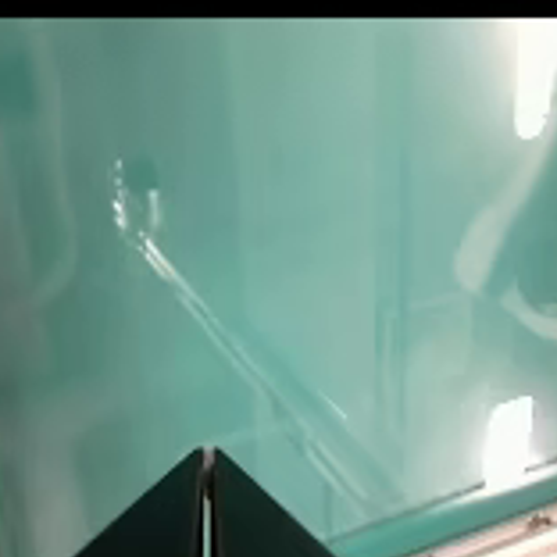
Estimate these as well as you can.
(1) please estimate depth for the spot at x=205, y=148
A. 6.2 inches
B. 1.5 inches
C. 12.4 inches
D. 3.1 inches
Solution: C
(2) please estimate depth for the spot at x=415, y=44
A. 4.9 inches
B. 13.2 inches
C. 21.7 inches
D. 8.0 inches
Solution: B
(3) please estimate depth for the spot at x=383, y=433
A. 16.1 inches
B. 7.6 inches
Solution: A
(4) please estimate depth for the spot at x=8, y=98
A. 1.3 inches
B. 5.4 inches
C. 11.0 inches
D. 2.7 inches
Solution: C
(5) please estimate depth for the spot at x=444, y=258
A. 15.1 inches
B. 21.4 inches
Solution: A
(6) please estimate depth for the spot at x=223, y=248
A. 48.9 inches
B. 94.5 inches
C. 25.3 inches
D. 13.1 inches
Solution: D
